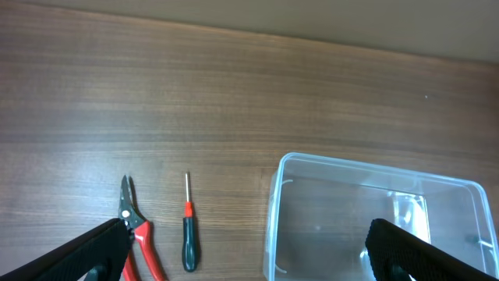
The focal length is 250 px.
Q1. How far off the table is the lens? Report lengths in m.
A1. approximately 0.422 metres

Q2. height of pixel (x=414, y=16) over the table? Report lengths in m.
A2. approximately 0.090 metres

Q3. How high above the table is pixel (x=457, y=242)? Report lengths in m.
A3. approximately 0.045 metres

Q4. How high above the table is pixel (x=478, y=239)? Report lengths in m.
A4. approximately 0.084 metres

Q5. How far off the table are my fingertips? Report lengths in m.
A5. approximately 0.322 metres

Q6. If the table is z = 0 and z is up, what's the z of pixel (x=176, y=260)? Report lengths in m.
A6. approximately 0.000 metres

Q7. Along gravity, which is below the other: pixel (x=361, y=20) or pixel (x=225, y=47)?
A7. pixel (x=225, y=47)

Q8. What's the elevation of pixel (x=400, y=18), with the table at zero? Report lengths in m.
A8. approximately 0.082 metres

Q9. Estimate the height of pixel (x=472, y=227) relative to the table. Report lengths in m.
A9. approximately 0.079 metres

